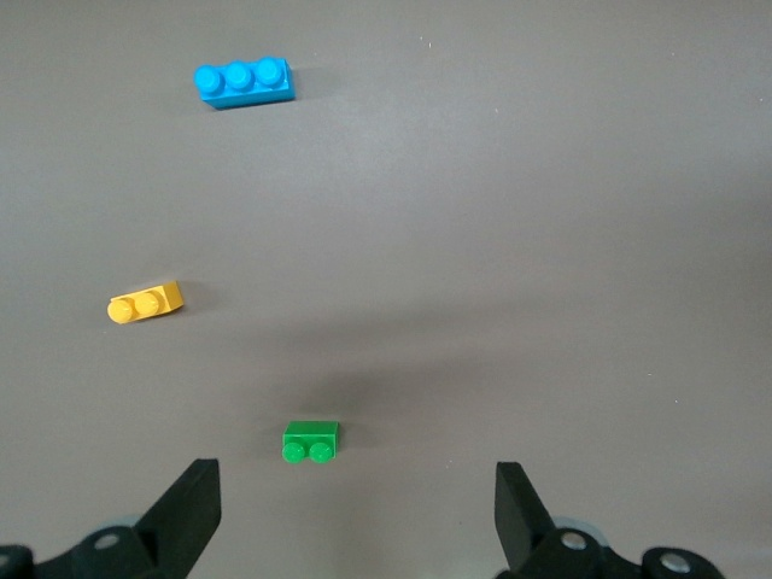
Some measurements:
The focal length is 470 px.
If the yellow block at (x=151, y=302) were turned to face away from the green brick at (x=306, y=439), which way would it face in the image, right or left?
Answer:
left
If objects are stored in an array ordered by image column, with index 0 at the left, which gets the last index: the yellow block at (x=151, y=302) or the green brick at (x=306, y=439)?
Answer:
the green brick
